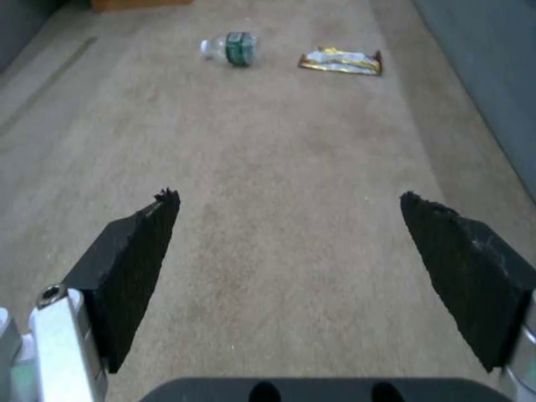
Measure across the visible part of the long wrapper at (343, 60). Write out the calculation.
True size ~ 20.0 cm
Opposite edges: (300, 57), (381, 63)
Size in the image = sqrt((381 - 300)**2 + (63 - 57)**2) = 81 px
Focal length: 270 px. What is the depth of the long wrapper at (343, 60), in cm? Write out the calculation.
Depth = focal length * true size / size in the image = 270 * 20.0 / 81 = 66.7 cm
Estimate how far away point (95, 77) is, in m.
0.772
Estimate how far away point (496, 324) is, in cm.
7.6
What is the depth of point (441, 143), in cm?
49.5
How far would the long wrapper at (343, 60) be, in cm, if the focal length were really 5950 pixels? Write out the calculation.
Depth = focal length * true size / size in the image = 5950 * 20.0 / 81 = 1469.1 cm
